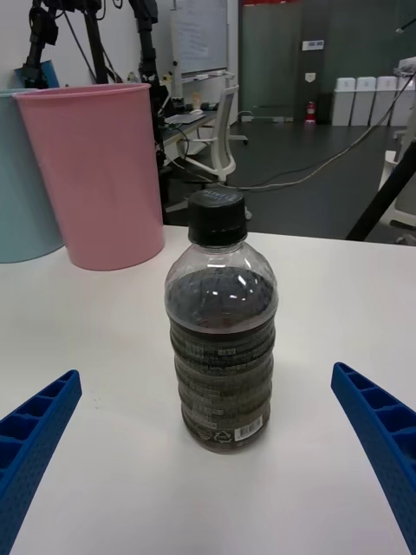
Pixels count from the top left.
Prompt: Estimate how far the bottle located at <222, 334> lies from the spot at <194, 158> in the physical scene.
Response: roughly 258.4 cm

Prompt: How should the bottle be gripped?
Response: Gently, around its middle

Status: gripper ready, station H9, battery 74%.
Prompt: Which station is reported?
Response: H9

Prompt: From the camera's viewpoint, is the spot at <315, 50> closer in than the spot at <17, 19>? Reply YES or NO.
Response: NO.

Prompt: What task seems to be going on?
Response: Picking up a bottle

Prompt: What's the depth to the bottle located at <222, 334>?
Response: The bottle located at <222, 334> sits about 18.3 cm away.

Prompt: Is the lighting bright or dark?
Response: Bright

